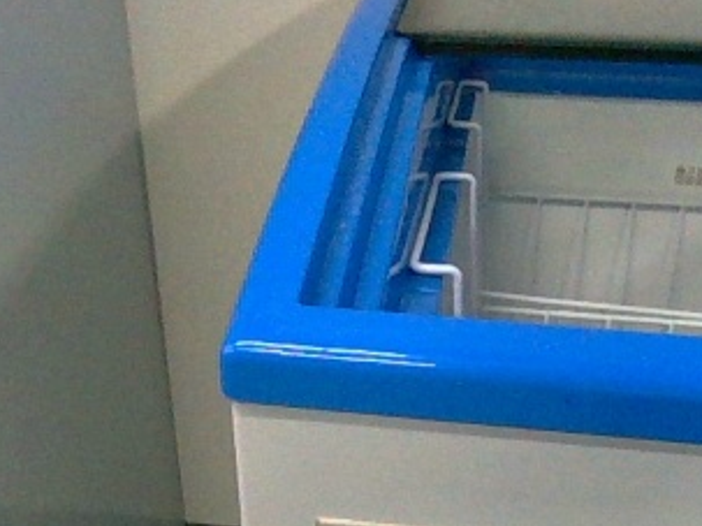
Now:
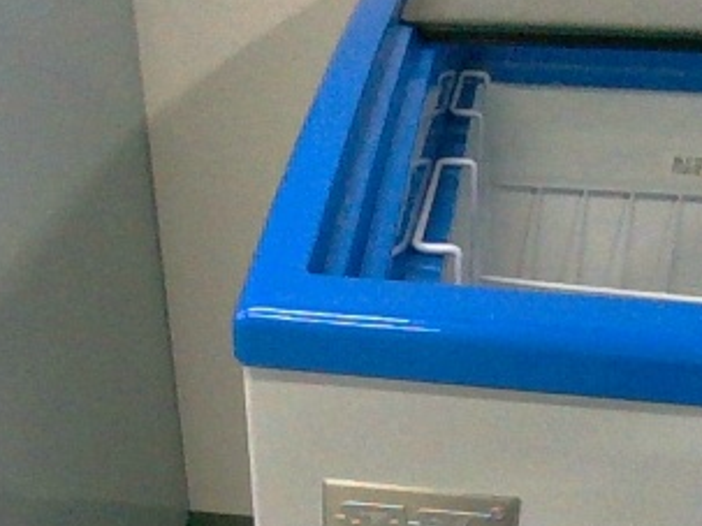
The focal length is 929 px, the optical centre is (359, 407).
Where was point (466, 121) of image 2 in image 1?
[465, 133]
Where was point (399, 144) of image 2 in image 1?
[396, 158]
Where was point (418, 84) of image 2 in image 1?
[415, 95]
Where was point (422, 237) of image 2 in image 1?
[420, 257]
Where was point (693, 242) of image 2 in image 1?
[696, 252]
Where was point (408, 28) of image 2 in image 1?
[405, 40]
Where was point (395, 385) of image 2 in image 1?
[388, 421]
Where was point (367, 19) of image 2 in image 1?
[363, 29]
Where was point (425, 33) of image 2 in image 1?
[422, 44]
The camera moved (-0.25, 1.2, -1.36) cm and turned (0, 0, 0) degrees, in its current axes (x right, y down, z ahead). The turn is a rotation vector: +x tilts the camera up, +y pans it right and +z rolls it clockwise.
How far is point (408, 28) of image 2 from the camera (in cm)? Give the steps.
Same point in image 1: (405, 40)
Lens distortion: small
Corrected for the turn = (405, 40) rotated by (0, 0, 0) degrees = (405, 40)
Disparity in y = 40 − 28 = 12 px
Pixels from centre = 40 − 407 = -367 px
Depth = (focal length × move down − pixels from centre × move ahead) / disparity = (929 × 1.2 − (-367) × (-1.36)) / 12 = (1114.8 − 499.12) / 12 = 615.68 / 12 = 51.3 cm
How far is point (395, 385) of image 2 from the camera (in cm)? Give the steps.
Same point in image 1: (388, 421)
Lens distortion: small
Corrected for the turn = (388, 421) rotated by (0, 0, 0) degrees = (388, 421)
Disparity in y = 421 − 385 = 36 px
Pixels from centre = 421 − 407 = 14 px
Depth = (focal length × move down − pixels from centre × move ahead) / disparity = (929 × 1.2 − 14 × (-1.36)) / 36 = (1114.8 − (-19.04)) / 36 = 1133.84 / 36 = 31.5 cm
